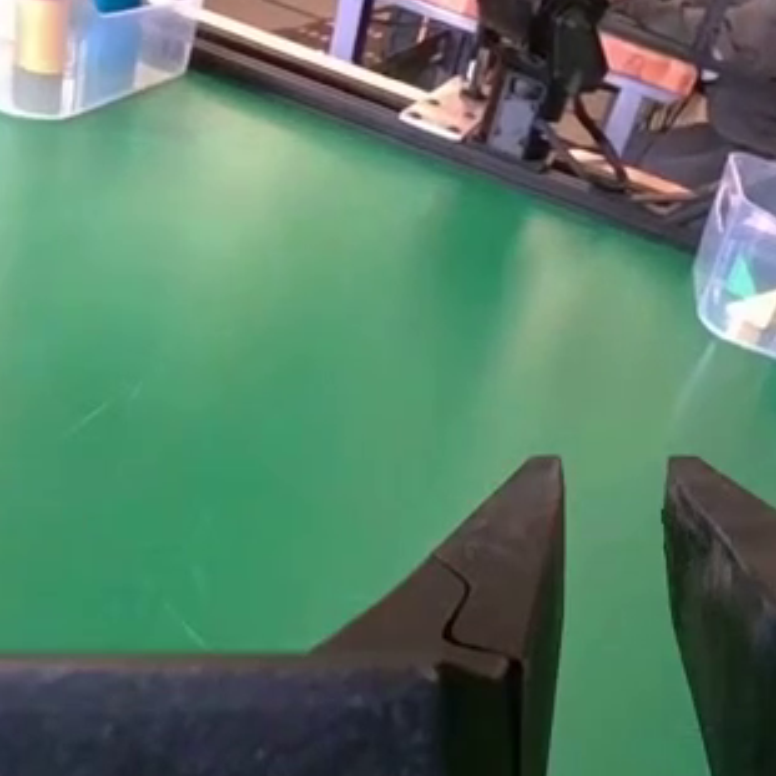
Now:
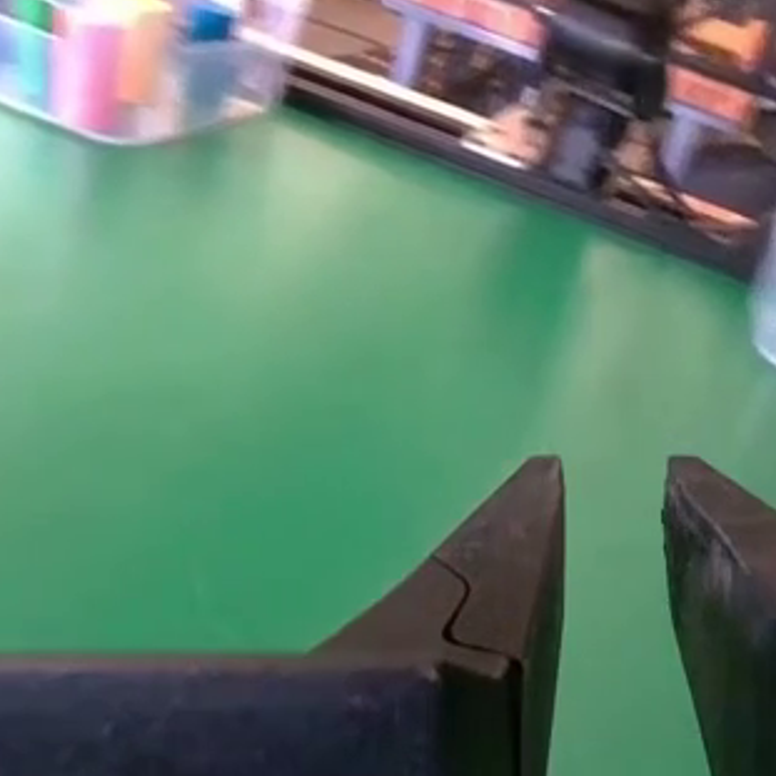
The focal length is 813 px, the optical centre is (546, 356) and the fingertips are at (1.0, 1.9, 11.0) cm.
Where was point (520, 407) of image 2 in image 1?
[461, 384]
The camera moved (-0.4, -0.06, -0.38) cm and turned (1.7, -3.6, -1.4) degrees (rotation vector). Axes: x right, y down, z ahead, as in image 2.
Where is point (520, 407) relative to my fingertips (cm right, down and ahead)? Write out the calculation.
Same point in image 1: (461, 384)
Lens distortion: small
Without the rotation = (461, 384) rotated by (-1.7, 3.6, 1.4) degrees = (511, 407)
Shift in x = 511 − 520 = -9 px, too small to triangulate
Depth ≈ 35.9 cm
Right of the camera = (x − centre x) × depth / focal length = (520 − 546) × 35.9 / 813 = -1.1 cm
Down from the camera = (y − centre y) × depth / focal length = (407 − 356) × 35.9 / 813 = 2.3 cm
Offset = (right, down, depth) − fingertips = (-1.1, 2.3, 35.9) − (1.0, 1.9, 11.0) = (-2.1, 0.4, 24.9) cm
Would closing now pinch that exact spot? no
